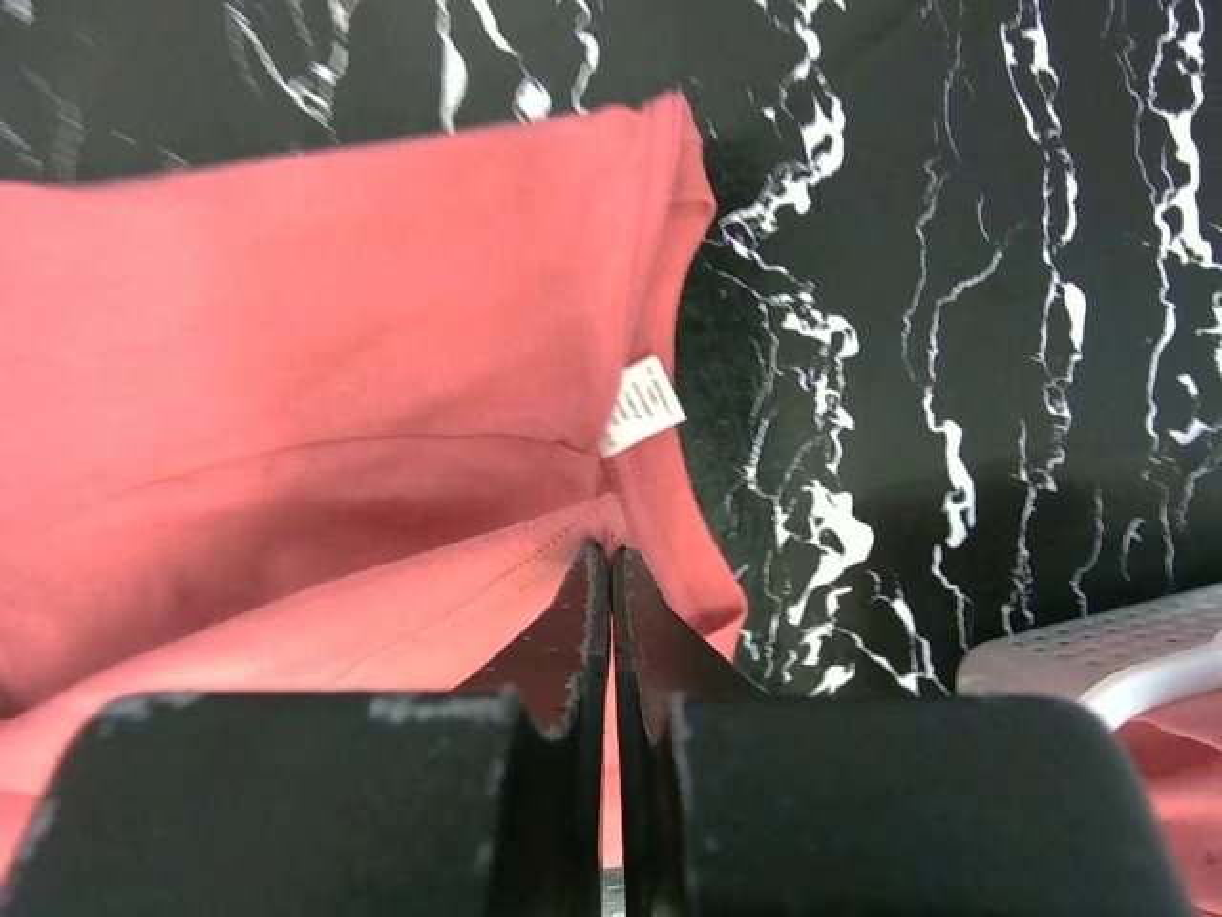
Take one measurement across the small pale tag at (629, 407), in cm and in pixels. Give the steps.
Physical size ≈ 2.1 cm
Opposite edges: (620, 387), (645, 439)
Size in pixels = √((645 − 620)² + (439 − 387)²) = 58 px
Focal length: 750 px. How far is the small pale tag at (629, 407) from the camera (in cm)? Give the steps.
Depth = focal length × physical size ÷ size in pixels = 750 × 2.1 ÷ 58 = 27.2 cm
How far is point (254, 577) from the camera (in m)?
0.253
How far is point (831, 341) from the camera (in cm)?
28.6
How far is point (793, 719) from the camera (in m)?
0.034
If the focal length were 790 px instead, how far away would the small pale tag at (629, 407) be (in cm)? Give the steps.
Depth = focal length × physical size ÷ size in pixels = 790 × 2.1 ÷ 58 = 28.6 cm
